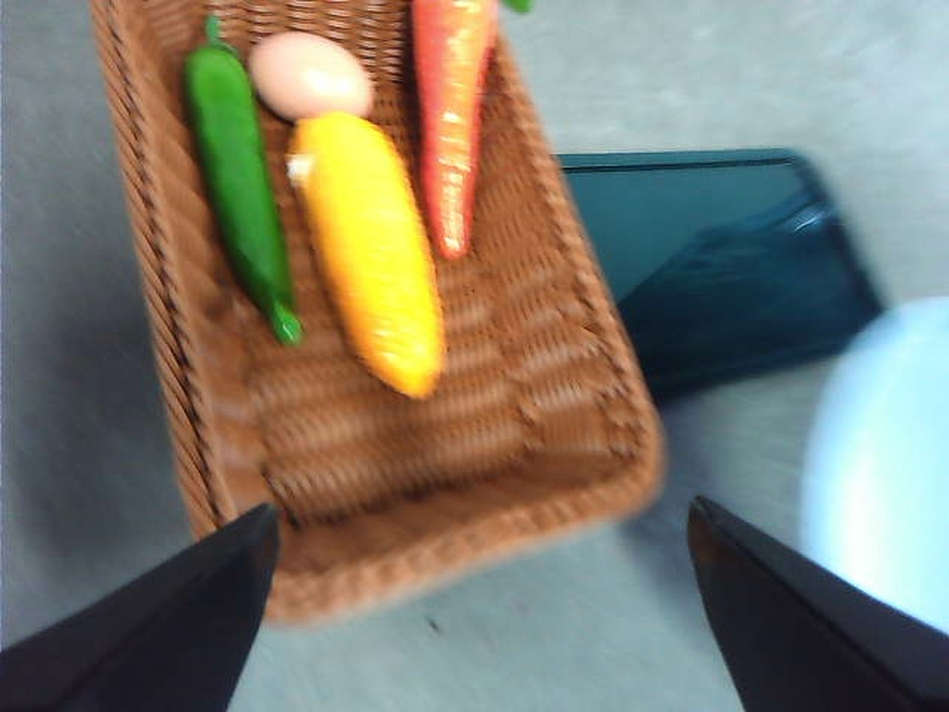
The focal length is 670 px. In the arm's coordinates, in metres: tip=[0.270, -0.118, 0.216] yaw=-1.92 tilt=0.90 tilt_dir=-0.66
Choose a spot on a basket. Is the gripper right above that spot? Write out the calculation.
Basket: pixel (595, 447)
Going straight down, the gripper lands at: (354, 612)
Error right in the picture ~ 0.111 m
Error up in the picture ~ 0.079 m
Picture right, in the arm's axes = (cos(yaw), sin(yaw)) = (cos(-1.92), sin(-1.92)) = (-0.342, -0.940)
Picture up, in the arm's axes = (-sin(yaw), cos(yaw)) = (0.940, -0.342)
Move = error right * picture right + error up * picture up = 0.111 * (-0.342, -0.940) + 0.079 * (0.940, -0.342) = (0.036, -0.131) m
New position = tip + move = (0.270, -0.118) + (0.036, -0.131) = (0.306, -0.249) m
Length of the move = sqrt(0.036**2 + (-0.131)**2) = 0.136 m
Lined up (within 0.02 m)? 0.136 >= 0.02, so no
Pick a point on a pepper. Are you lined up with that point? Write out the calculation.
Pepper: pixel (236, 178)
Going straight down, the gripper lands at: (354, 612)
Error right in the picture ~ -0.067 m
Error up in the picture ~ 0.183 m
Picture right, in the arm's axes = (cos(yaw), sin(yaw)) = (cos(-1.92), sin(-1.92)) = (-0.342, -0.940)
Picture up, in the arm's axes = (-sin(yaw), cos(yaw)) = (0.940, -0.342)
Move = error right * picture right + error up * picture up = -0.067 * (-0.342, -0.940) + 0.183 * (0.940, -0.342) = (0.195, 0.000) m
New position = tip + move = (0.270, -0.118) + (0.195, 0.000) = (0.465, -0.118) m
Length of the move = sqrt(0.195**2 + 0.000**2) = 0.195 m
Lined up (within 0.02 m)? 0.195 >= 0.02, so no
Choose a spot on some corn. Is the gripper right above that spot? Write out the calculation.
Corn: pixel (369, 252)
Going straight down, the gripper lands at: (354, 612)
Error right in the picture ~ -0.006 m (as if seen from straight overhead; perspective puts the point's pixel right of the landing spot)
Error up in the picture ~ 0.148 m
Picture right, in the arm's axes = (cos(yaw), sin(yaw)) = (cos(-1.92), sin(-1.92)) = (-0.342, -0.940)
Picture up, in the arm's axes = (-sin(yaw), cos(yaw)) = (0.940, -0.342)
Move = error right * picture right + error up * picture up = -0.006 * (-0.342, -0.940) + 0.148 * (0.940, -0.342) = (0.141, -0.045) m
New position = tip + move = (0.270, -0.118) + (0.141, -0.045) = (0.411, -0.163) m
Length of the move = sqrt(0.141**2 + (-0.045)**2) = 0.148 m
Lined up (within 0.02 m)? 0.148 >= 0.02, so no
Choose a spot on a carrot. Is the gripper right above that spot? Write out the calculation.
Carrot: pixel (450, 120)
Going straight down, the gripper lands at: (354, 612)
Error right in the picture ~ 0.029 m
Error up in the picture ~ 0.238 m
Picture right, in the arm's axes = (cos(yaw), sin(yaw)) = (cos(-1.92), sin(-1.92)) = (-0.342, -0.940)
Picture up, in the arm's axes = (-sin(yaw), cos(yaw)) = (0.940, -0.342)
Move = error right * picture right + error up * picture up = 0.029 * (-0.342, -0.940) + 0.238 * (0.940, -0.342) = (0.214, -0.109) m
New position = tip + move = (0.270, -0.118) + (0.214, -0.109) = (0.484, -0.227) m
Length of the move = sqrt(0.214**2 + (-0.109)**2) = 0.240 m
Lined up (within 0.02 m)? 0.240 >= 0.02, so no
